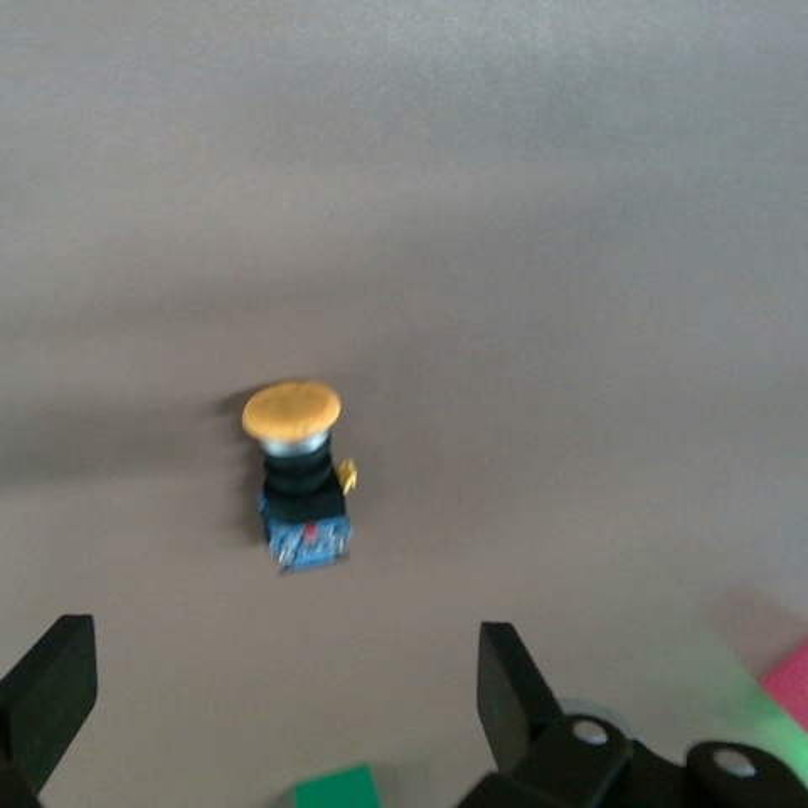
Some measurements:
Determine the axial distance between the fingertips and the button at (297, 478).
Approximately 4.0 inches

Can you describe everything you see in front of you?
A push button switch with a round yellow-orange cap, a black body and a blue base lies on a plain grey surface. My black gripper fingers show at the bottom corners. Part of a green object is at the bottom edge and part of a pink one is at the right edge, with a green glow near it.

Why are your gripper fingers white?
They aren't white; they're black.

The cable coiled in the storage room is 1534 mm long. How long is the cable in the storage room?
1534 mm

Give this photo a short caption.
Push button switch on a grey surface

